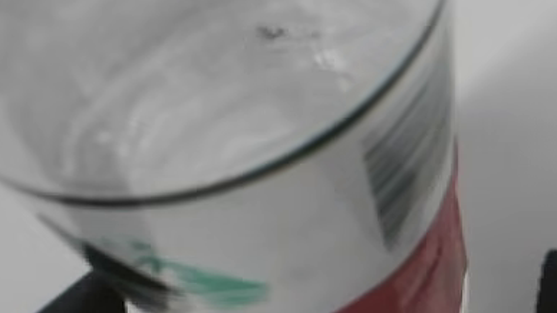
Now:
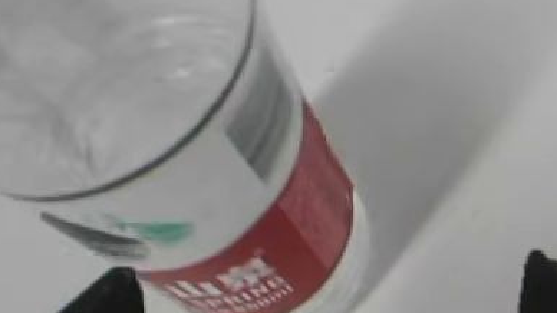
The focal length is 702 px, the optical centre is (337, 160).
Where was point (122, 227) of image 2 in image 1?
[158, 266]
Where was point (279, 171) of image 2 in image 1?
[409, 232]
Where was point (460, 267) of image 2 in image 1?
out of view
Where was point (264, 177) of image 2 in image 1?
[390, 237]
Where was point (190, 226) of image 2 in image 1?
[263, 288]
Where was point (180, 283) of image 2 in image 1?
out of view
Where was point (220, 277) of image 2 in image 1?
out of view
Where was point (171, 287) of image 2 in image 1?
out of view
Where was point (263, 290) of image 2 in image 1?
out of view
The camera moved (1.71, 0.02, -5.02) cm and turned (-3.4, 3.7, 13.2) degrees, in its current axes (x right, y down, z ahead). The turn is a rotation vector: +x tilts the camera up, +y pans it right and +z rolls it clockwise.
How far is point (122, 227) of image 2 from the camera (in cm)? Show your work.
In image 1: (158, 266)
Lens distortion: small
Without the rotation = (158, 266) rotated by (3.4, -3.7, -13.2) degrees = (136, 269)
Disparity in y = 269 - 227 = 42 px
Pixels from centre = 269 - 160 = 109 px
Depth = (focal length * move down - pixels from centre * move ahead) / disparity = (702 * 0.02 - 109 * (-5.02)) / 42 = (14.04 - (-547.18)) / 42 = 561.22 / 42 = 13.4 cm
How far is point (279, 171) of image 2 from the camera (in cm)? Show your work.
In image 1: (409, 232)
Lens distortion: small
Without the rotation = (409, 232) rotated by (3.4, -3.7, -13.2) degrees = (373, 177)
Disparity in x = 373 - 279 = 94 px
Pixels from centre = 373 - 337 = 36 px
Depth = (focal length * move right - pixels from centre * move ahead) / disparity = (702 * 1.71 - 36 * (-5.02)) / 94 = (1200.42 - (-180.72)) / 94 = 1381.14 / 94 = 14.7 cm
